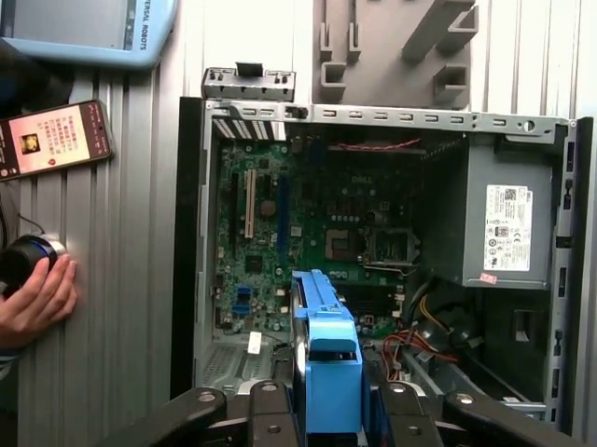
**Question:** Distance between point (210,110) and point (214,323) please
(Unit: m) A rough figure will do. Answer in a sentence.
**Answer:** Measured in 3D, the distance from point (210,110) to point (214,323) is 0.28m.

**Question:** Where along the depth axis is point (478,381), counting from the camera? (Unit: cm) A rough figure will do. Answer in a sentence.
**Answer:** The camera sees point (478,381) at a depth of 39cm.

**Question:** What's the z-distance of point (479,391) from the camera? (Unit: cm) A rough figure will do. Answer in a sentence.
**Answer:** Measured from the camera, point (479,391) is 36cm away.

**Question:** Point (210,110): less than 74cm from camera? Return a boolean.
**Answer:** True

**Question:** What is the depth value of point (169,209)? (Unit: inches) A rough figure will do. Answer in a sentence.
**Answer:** The camera is separated from point (169,209) by 19in.

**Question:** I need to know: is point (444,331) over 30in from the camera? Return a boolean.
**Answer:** False

